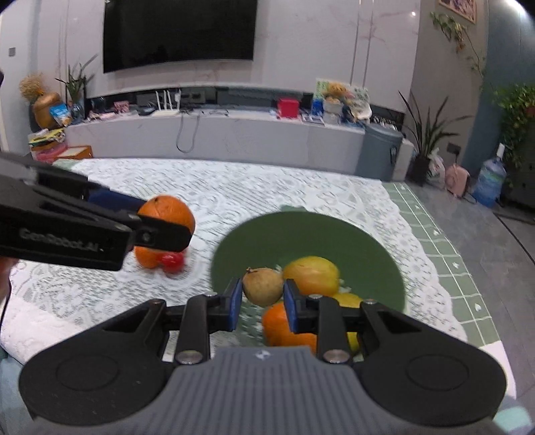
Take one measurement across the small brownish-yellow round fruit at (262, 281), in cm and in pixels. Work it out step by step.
Real size ≈ 2.3 cm
Opposite edges: (262, 267), (262, 307)
Size in the image = 307 − 267 = 40 px
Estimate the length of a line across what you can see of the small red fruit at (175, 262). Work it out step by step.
Real size ≈ 3.4 cm
Opposite edges: (159, 264), (185, 262)
Size in the image = √((185 − 159)² + (264 − 262)²) = 26 px
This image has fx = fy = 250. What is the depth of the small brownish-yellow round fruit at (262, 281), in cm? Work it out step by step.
Distance from the camera = focal length × real size ÷ size in the image = 250 × 2.3 ÷ 40 = 14.4 cm
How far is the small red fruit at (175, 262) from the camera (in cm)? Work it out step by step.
Distance from the camera = focal length × real size ÷ size in the image = 250 × 3.4 ÷ 26 = 32.7 cm
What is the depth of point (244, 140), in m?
1.588
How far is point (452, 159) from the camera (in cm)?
175.7
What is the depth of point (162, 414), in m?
0.035
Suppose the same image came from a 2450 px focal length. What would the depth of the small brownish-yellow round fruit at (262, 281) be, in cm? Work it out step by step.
Distance from the camera = focal length × real size ÷ size in the image = 2450 × 2.3 ÷ 40 = 140.9 cm
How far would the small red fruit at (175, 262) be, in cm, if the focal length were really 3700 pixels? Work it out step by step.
Distance from the camera = focal length × real size ÷ size in the image = 3700 × 3.4 ÷ 26 = 483.8 cm
